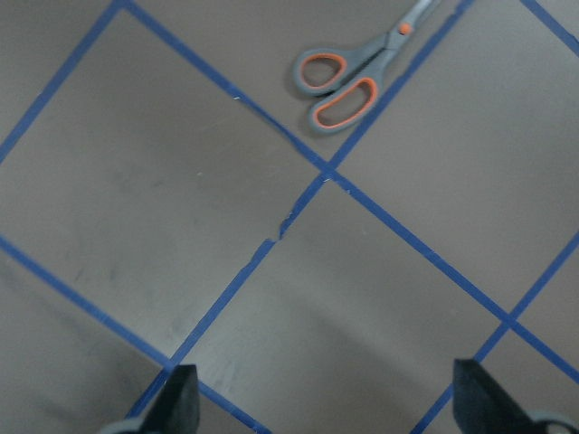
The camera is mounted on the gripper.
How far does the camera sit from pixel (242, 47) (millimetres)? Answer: 379
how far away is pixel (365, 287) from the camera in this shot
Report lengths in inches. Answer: 16.1
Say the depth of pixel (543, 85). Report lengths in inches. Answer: 15.8
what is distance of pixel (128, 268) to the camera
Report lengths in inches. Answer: 15.4
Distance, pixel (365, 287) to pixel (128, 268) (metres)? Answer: 0.225
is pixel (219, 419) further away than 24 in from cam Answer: no
